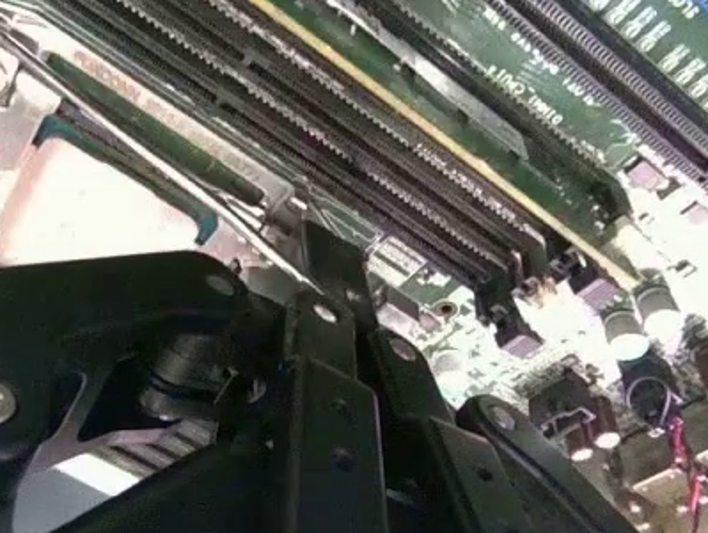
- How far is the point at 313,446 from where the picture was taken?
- Around 8.3 cm.
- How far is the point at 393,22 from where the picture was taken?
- Around 12.5 cm.
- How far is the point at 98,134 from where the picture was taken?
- Around 14.6 cm.
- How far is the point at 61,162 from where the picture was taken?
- Around 14.5 cm.
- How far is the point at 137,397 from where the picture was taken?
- Around 10.5 cm.
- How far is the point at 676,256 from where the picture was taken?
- Around 16.3 cm.
